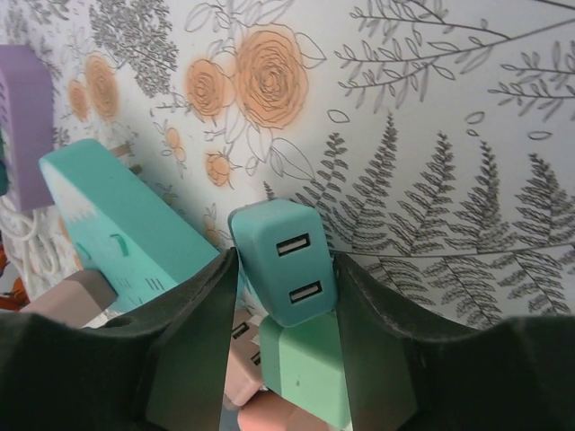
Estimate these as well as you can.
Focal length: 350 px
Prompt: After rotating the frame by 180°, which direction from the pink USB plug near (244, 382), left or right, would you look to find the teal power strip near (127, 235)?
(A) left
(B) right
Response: B

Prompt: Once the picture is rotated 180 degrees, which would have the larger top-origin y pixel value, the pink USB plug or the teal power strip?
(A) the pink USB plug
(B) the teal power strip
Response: B

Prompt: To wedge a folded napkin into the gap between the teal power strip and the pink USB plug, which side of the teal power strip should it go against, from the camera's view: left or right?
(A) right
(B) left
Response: A

